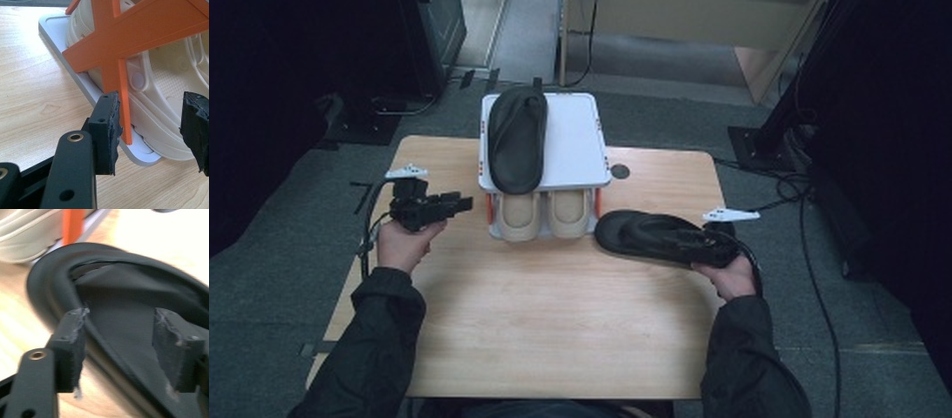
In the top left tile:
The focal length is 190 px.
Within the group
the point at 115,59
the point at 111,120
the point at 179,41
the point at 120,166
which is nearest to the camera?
the point at 111,120

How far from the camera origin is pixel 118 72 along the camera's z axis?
166mm

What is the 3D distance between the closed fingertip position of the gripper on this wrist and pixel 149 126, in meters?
0.084

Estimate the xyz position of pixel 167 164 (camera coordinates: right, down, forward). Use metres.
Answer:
(0.073, 0.069, 0.209)

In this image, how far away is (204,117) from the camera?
7.5 centimetres

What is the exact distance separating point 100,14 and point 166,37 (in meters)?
0.069

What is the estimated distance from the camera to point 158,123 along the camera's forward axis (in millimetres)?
178

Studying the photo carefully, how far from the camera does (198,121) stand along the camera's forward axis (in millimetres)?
80

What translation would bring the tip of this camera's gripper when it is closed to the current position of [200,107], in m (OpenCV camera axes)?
(0.018, -0.001, -0.027)

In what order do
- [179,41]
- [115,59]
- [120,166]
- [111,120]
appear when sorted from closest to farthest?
[111,120] < [115,59] < [120,166] < [179,41]

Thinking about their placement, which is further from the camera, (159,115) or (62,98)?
(62,98)

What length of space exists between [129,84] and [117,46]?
0.155 feet

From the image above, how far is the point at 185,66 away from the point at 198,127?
158 mm

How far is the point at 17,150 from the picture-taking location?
0.186 m

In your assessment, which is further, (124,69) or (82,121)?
(82,121)

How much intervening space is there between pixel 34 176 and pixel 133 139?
0.485 feet

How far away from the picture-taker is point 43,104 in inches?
8.62

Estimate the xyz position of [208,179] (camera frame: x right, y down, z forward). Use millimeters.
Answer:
(123, 90, 208)

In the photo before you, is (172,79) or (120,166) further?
(172,79)

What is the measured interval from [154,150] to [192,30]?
0.442ft

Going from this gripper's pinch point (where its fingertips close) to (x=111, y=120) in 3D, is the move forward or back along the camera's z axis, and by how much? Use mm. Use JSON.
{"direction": "back", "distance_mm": 24}

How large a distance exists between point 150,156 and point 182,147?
3.8 centimetres

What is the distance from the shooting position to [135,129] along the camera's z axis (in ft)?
0.690

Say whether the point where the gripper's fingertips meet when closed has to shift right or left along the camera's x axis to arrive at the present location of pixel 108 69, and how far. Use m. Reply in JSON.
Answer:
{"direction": "left", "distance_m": 0.022}

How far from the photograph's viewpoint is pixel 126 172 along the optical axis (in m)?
0.194

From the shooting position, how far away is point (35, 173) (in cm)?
7.2

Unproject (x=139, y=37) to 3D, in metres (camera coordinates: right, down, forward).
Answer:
(0.025, -0.048, 0.134)
